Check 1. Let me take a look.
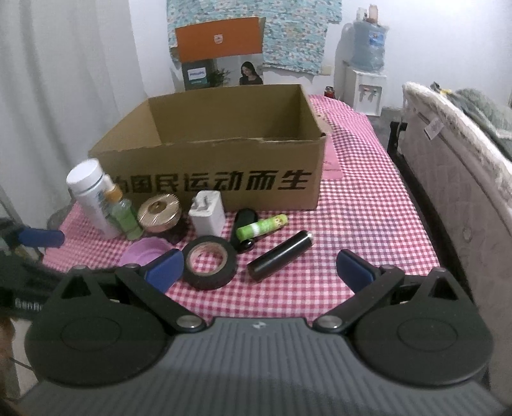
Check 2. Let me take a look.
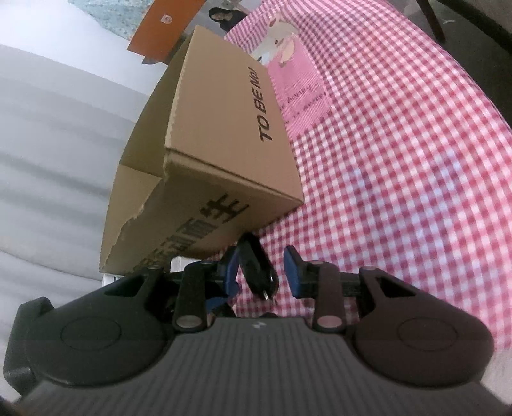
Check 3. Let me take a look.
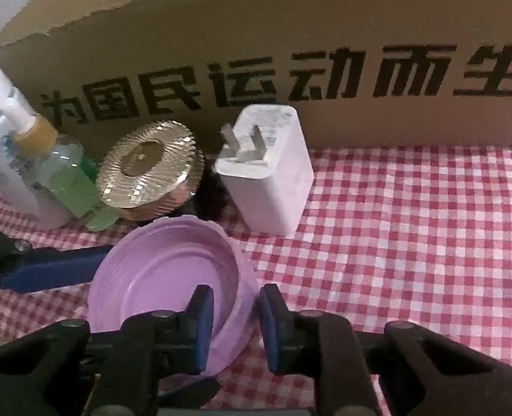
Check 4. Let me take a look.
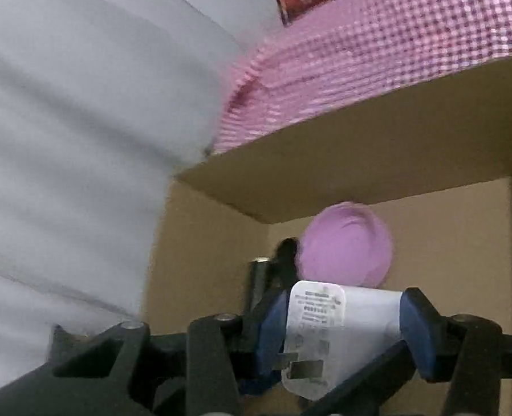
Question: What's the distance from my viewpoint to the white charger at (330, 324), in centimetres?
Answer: 14 centimetres

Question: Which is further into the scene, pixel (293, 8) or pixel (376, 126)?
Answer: Pixel (293, 8)

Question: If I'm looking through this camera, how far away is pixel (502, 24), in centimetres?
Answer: 31 centimetres

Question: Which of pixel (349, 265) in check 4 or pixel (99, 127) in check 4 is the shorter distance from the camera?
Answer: Pixel (349, 265) in check 4

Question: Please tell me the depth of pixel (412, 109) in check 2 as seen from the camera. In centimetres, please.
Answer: 12 centimetres

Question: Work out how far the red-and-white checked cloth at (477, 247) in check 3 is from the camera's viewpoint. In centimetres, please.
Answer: 17 centimetres

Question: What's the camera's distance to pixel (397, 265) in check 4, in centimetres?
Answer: 31 centimetres

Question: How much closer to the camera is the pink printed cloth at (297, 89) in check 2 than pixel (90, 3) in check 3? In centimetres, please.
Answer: 9 centimetres

